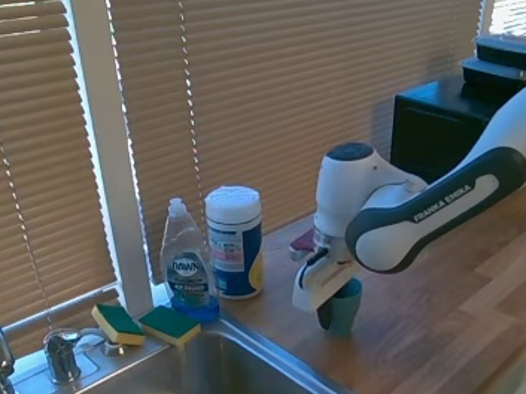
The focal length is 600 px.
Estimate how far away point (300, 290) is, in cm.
94.3
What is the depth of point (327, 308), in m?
1.03
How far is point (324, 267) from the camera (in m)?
0.94
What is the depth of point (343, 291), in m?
1.06
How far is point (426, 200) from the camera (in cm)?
75.8
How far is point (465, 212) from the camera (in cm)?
75.0
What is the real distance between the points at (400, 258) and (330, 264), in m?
0.17
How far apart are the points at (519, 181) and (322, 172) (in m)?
0.28
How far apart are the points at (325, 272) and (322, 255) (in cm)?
2.6
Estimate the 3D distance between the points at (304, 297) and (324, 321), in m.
0.14
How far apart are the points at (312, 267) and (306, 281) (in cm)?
2.3
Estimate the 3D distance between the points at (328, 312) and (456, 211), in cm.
35.4
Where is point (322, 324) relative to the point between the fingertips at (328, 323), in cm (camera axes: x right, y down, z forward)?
-1.2, 0.1, -1.6
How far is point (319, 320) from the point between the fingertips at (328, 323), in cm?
2.6
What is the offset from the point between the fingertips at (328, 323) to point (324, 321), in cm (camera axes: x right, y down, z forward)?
-1.0, -0.5, -2.5
